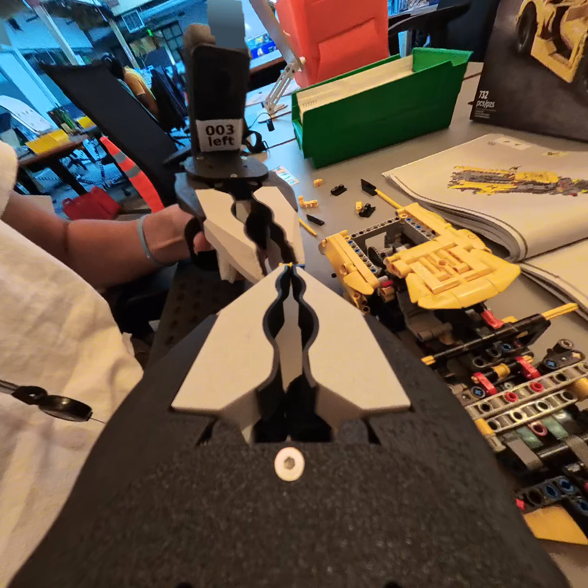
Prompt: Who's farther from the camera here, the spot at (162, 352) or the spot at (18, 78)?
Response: the spot at (18, 78)

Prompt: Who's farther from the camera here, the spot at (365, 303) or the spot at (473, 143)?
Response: the spot at (473, 143)

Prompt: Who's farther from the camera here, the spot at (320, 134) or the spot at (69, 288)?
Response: the spot at (320, 134)

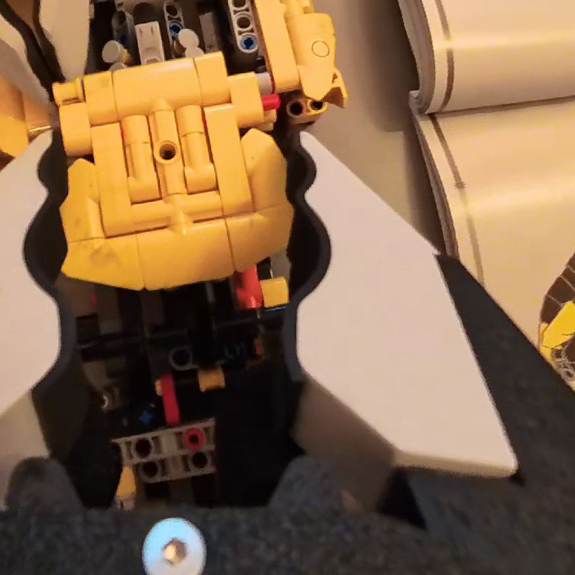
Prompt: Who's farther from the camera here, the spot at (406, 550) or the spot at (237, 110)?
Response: the spot at (237, 110)

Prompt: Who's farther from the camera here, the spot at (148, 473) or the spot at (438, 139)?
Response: the spot at (438, 139)

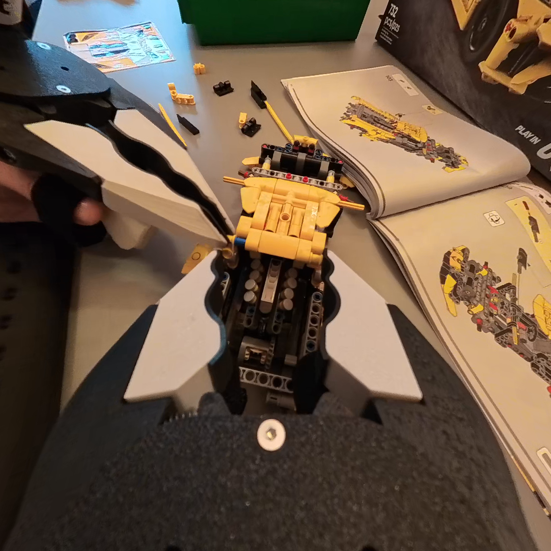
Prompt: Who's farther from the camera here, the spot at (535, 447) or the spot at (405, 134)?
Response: the spot at (405, 134)

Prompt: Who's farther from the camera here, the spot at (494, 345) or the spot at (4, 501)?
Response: the spot at (494, 345)

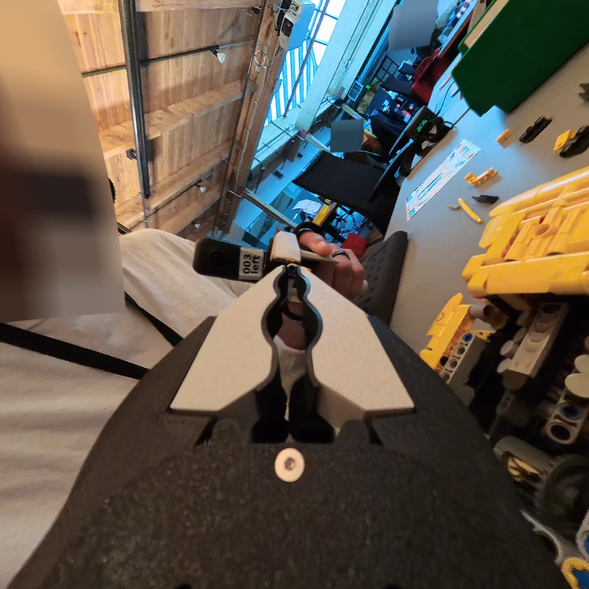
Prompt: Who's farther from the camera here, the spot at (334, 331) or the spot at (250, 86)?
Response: the spot at (250, 86)

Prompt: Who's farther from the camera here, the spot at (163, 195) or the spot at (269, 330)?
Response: the spot at (163, 195)

